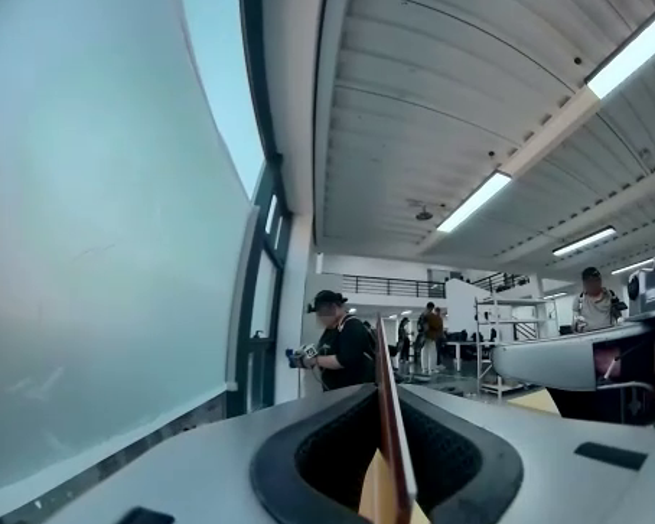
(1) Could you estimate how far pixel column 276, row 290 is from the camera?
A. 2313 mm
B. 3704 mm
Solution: A
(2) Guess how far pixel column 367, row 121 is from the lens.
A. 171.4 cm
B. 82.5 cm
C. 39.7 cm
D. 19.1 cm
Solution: A
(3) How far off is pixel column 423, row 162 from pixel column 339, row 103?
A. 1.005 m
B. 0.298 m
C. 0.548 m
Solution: A
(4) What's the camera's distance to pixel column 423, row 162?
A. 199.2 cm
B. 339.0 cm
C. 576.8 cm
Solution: A
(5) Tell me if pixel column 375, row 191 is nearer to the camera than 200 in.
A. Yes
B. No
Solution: A
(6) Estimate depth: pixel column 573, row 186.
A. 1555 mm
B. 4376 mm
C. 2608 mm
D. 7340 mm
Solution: A
